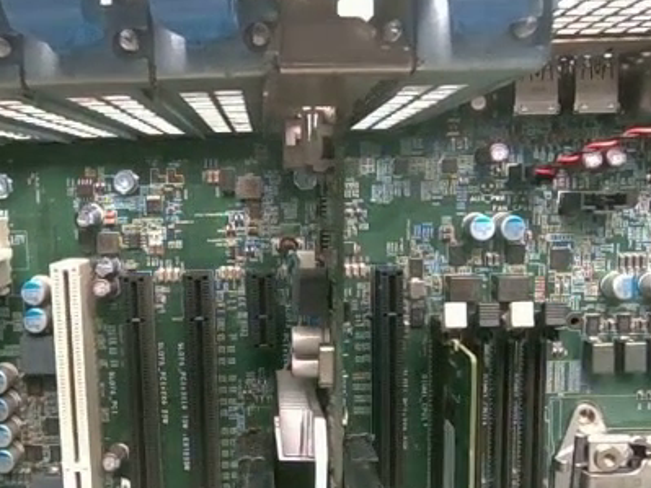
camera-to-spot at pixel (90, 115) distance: 13.7 centimeters
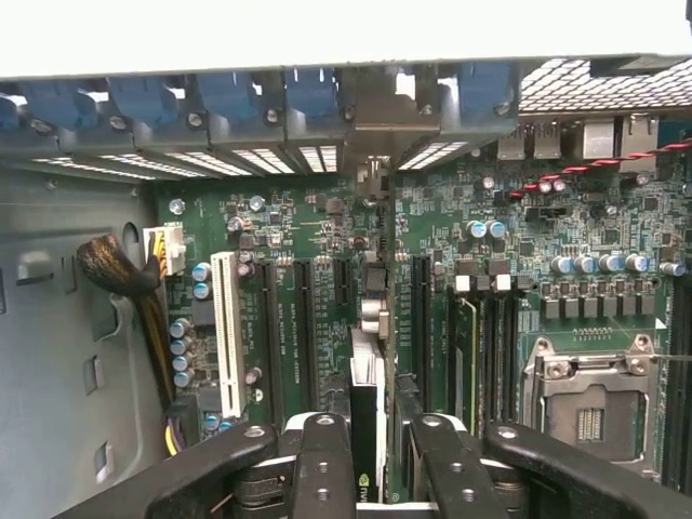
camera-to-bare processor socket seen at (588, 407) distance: 23.4 centimeters
